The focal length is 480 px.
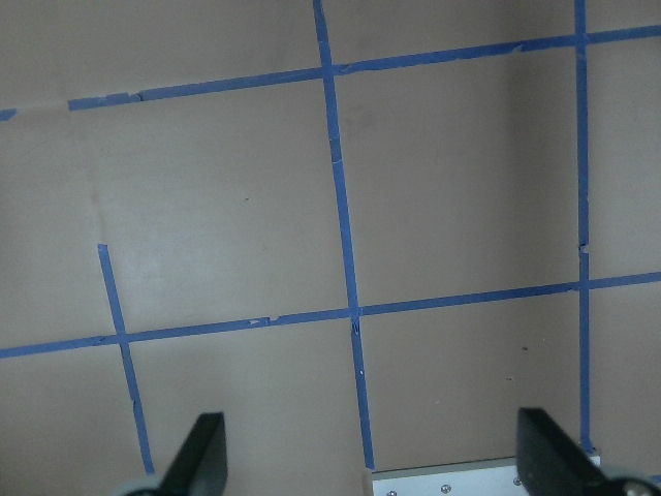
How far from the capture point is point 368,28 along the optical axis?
445 millimetres

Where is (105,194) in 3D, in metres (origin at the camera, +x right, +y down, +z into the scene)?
(-0.225, -0.053, 0.477)

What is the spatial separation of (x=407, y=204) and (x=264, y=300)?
176 mm

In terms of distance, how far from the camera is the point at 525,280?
19.45 inches

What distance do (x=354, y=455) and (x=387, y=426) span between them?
5.1 cm

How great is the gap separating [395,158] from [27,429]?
497 millimetres

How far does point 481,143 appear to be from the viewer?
46.6 centimetres

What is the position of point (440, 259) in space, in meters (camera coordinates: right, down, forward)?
(0.110, 0.012, 0.490)

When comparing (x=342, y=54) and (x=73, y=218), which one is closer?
(x=342, y=54)

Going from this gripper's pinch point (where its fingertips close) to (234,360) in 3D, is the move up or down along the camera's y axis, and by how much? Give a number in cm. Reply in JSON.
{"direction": "down", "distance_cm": 6.2}

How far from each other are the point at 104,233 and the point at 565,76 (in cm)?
47.4

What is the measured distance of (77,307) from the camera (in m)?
0.500

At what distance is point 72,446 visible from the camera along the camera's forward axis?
0.534 meters

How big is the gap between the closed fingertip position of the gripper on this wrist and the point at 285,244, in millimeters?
337

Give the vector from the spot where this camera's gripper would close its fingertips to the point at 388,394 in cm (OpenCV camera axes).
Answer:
(4.9, 10.1, 36.0)

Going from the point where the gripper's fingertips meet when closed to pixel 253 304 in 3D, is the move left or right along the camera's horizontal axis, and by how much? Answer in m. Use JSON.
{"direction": "left", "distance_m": 0.094}

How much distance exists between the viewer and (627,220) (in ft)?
1.578

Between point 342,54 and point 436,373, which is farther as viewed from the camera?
point 436,373

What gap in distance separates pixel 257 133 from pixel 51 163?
8.11 inches

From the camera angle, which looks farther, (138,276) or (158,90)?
(138,276)

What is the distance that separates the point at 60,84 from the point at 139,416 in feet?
1.154

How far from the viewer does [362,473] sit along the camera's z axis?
0.540 meters

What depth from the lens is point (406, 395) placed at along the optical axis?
20.50 inches

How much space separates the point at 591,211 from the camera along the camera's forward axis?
1.572 feet

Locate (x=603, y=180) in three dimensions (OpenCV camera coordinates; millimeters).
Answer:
(267, -67, 473)
